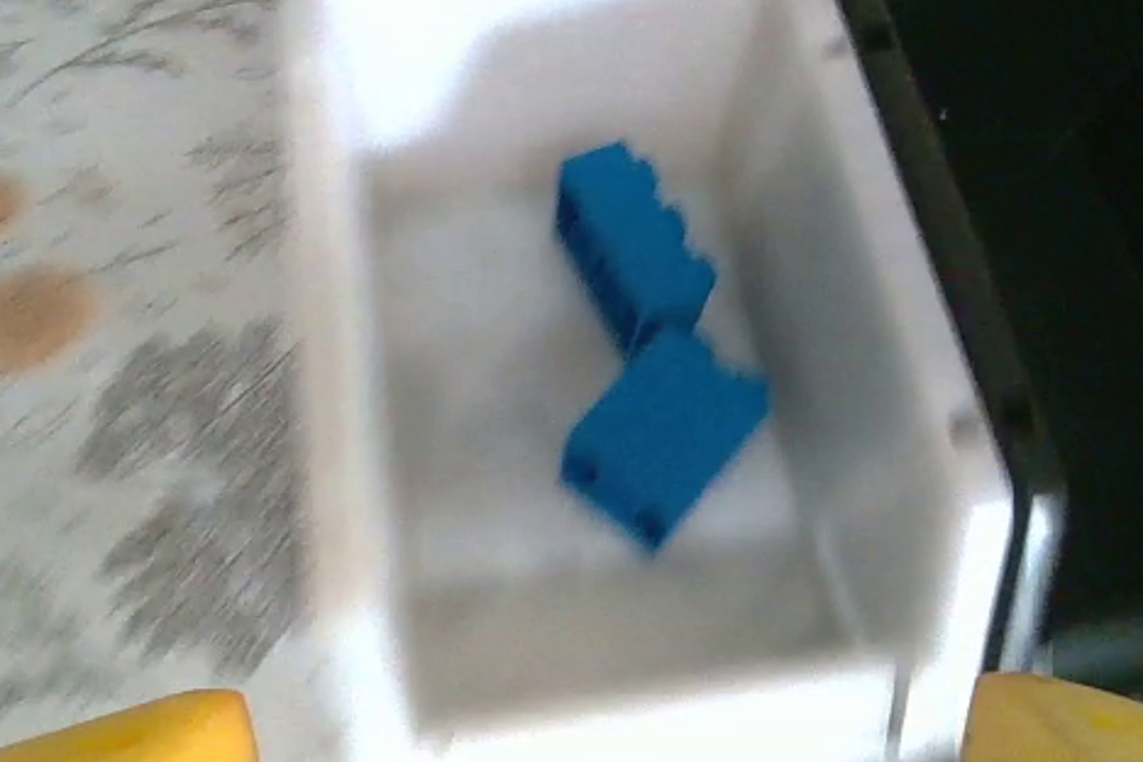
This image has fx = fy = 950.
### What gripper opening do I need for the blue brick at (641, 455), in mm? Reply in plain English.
Approximately 31 mm.

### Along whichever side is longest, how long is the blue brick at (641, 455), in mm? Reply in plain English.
It measures roughly 44 mm.

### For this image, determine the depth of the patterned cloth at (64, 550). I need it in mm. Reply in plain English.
Depth: 226 mm.

